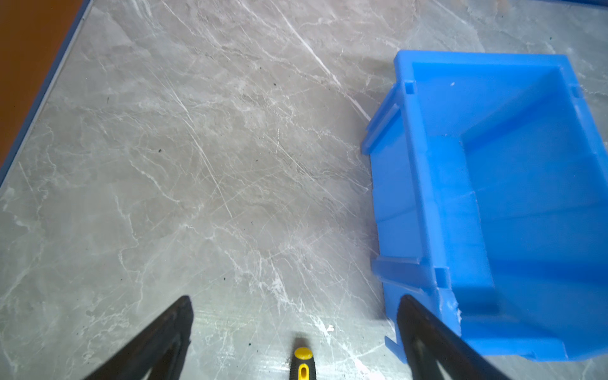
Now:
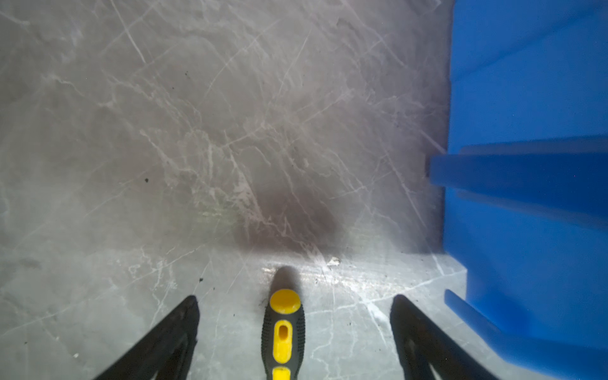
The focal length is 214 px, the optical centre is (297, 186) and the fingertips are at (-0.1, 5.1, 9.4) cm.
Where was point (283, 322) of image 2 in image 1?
[303, 365]
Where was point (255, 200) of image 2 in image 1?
[283, 289]
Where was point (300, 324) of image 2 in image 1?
[313, 368]
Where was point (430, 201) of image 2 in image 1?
[380, 286]
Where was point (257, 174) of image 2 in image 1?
[285, 273]
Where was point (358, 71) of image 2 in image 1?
[334, 219]
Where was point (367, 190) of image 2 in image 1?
[345, 281]
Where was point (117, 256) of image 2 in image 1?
[199, 329]
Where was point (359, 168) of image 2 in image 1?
[339, 268]
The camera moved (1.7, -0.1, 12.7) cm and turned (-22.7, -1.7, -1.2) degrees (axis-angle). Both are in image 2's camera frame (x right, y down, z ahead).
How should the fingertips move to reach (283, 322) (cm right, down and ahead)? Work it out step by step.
Match in image 1: (303, 365)
Lens distortion: small, but non-square pixels can throw off triangulation
Estimated depth ~ 11.6 cm
Right of the camera ~ -0.8 cm
Down from the camera ~ 7.0 cm
Offset = (right, down, depth) - fingertips = (-0.8, 7.0, 11.6) - (-0.1, 5.1, 9.4) = (-0.7, 1.9, 2.2) cm
Between the fingers? no
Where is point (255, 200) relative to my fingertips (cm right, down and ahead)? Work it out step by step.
Match in image 1: (283, 289)
Lens distortion: small
Corrected for the turn = (283, 289) rotated by (22.7, 1.7, 1.2) degrees = (289, 197)
Parallax in x = 289 - 255 = 34 px
Pixels from centre = 289 - 297 = -8 px
Depth = (focal length * move right - pixels from centre * move ahead) / parallax = (214 * 1.7 - (-8) * 12.7) / 34 = (363.8 - (-101.6)) / 34 = 465.4 / 34 = 13.7 cm
Right of the camera = (x - centre x) * depth / focal length = (255 - 297) * 13.7 / 214 = -2.7 cm
Down from the camera = (y - centre y) * depth / focal length = (200 - 186) * 13.7 / 214 = 0.9 cm
Offset = (right, down, depth) - fingertips = (-2.7, 0.9, 13.7) - (-0.1, 5.1, 9.4) = (-2.6, -4.2, 4.3) cm
Between the fingers? no
